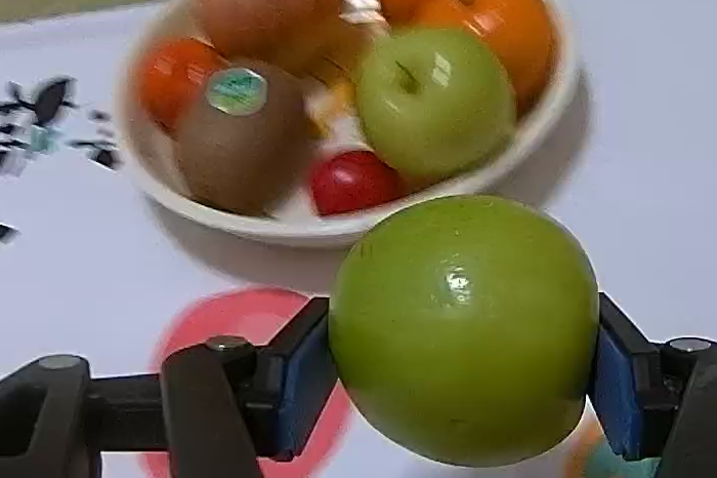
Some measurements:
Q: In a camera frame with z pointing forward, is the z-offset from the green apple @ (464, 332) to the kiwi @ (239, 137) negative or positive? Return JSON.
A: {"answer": "positive"}
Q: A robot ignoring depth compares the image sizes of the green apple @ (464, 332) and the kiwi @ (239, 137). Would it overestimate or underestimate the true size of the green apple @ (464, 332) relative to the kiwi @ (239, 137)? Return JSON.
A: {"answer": "overestimate"}
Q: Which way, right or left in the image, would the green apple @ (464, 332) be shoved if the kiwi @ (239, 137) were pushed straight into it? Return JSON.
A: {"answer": "right"}
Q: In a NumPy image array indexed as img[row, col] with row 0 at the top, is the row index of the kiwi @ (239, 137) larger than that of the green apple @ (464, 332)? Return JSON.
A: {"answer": "no"}
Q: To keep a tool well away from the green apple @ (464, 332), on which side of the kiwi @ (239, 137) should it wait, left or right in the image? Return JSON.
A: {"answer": "left"}
